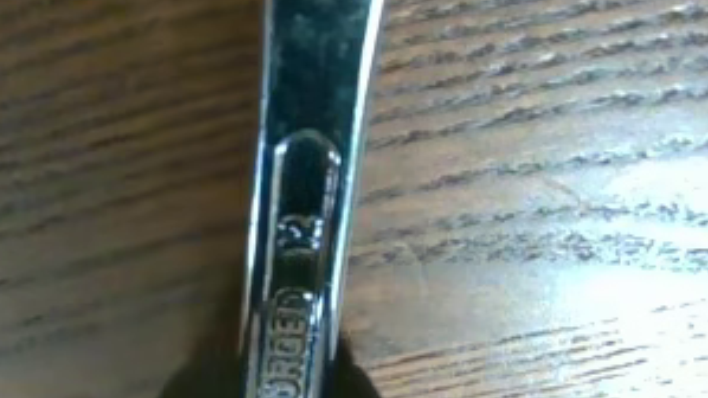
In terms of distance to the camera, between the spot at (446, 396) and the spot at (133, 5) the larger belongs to the spot at (446, 396).
